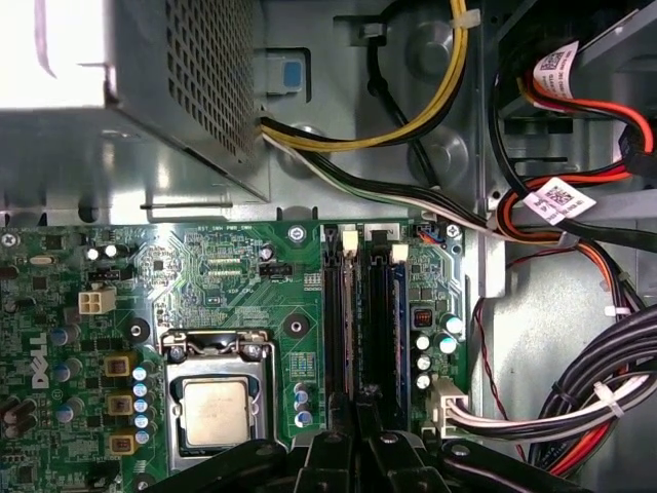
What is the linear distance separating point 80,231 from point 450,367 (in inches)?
7.21

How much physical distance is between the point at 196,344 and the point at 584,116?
212 millimetres

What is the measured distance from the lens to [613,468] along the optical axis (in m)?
0.214

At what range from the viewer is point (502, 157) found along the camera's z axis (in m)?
0.132

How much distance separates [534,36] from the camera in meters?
0.133

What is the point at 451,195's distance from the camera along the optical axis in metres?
0.199

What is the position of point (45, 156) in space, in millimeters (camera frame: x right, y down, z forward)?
(-53, -18, 76)

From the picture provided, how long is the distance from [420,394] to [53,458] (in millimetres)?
175

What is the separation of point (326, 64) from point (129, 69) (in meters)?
0.162

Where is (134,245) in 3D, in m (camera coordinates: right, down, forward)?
(-0.089, -0.003, 0.188)

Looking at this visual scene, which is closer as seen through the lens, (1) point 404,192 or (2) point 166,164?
(2) point 166,164

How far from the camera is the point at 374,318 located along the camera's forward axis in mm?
176

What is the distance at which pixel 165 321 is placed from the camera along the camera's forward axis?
0.190 meters

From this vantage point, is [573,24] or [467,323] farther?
[467,323]

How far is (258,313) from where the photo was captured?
191mm

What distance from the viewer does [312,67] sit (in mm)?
197

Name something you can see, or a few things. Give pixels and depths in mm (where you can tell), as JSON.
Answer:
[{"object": "case", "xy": [340, 158]}, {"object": "circuit board", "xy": [236, 266], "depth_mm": 190}]

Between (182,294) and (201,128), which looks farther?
(182,294)
